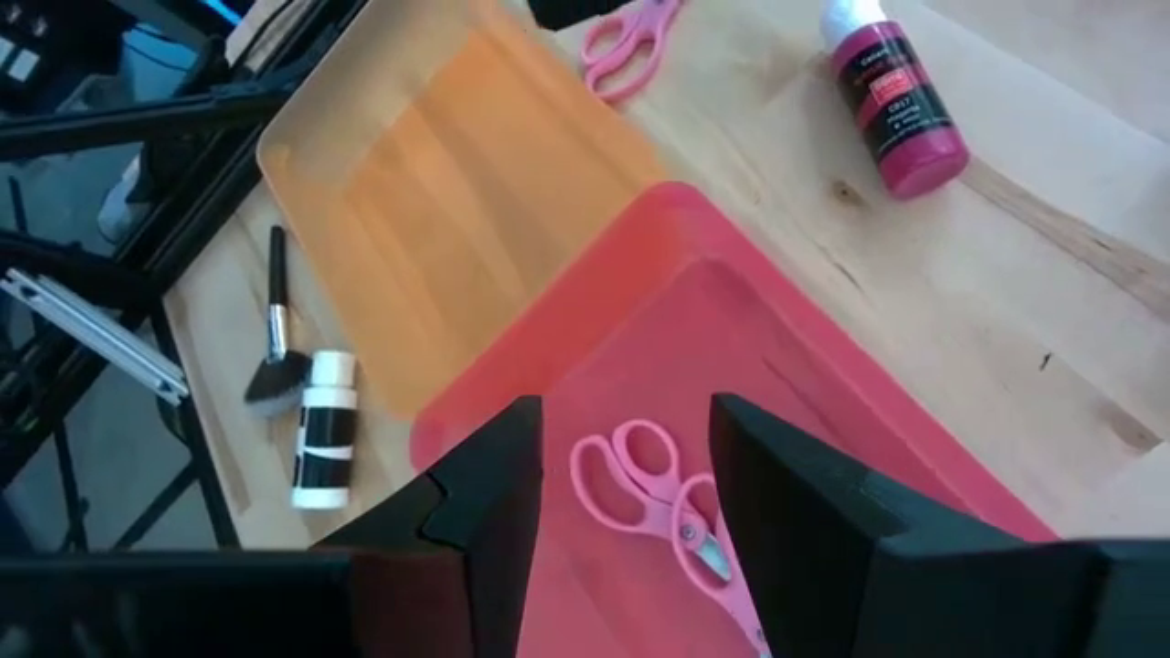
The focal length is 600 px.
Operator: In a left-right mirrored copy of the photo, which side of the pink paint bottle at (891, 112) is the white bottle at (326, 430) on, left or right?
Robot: right
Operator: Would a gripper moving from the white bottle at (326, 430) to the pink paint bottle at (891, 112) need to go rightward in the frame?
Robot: yes
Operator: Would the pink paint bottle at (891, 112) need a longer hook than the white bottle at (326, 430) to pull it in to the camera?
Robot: no
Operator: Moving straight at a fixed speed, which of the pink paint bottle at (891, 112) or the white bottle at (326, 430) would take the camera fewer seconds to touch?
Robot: the pink paint bottle
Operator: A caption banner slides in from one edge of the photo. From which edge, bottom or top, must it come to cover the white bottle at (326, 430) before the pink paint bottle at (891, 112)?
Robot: bottom
